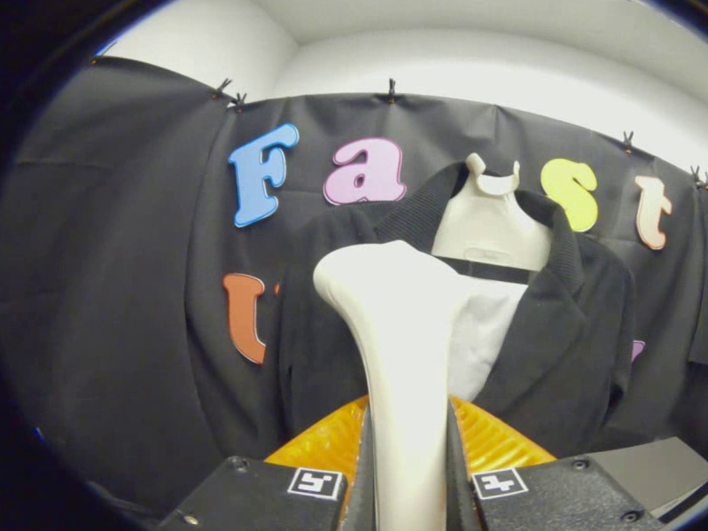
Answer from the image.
Is the mannequin torso at pixel (491,225) less than 7 in from the camera? No
how far between point (307,386) and the mannequin torso at pixel (491,225)
(in inches) Digits only. 10.0
Depth estimate for point (199,288), please. (in inches) Digits only. 31.3
how far away is point (307,386) from the camera in this shot
(in inches) Digits only. 10.0
Depth reading at the black jacket at pixel (575,340) (inches)? Digits only. 8.2
Point (234,462) vs point (334,135): is the first one farther from the camera? No
What distance separates point (606,156) from the camera (inches)? Digits only. 21.9
